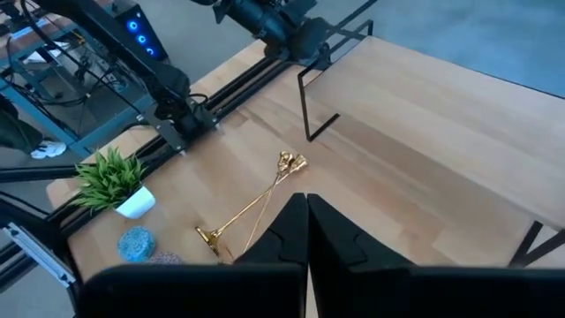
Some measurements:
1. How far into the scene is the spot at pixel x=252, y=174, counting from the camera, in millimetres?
609 millimetres.
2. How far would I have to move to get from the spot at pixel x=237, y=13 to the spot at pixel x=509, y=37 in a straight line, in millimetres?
2225 millimetres.
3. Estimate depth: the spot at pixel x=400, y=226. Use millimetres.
487 millimetres.
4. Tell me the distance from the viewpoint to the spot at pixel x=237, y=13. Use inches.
17.9 inches.
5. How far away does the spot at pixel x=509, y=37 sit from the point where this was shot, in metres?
1.898 metres.
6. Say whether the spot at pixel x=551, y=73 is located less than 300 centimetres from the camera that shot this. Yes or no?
Yes.
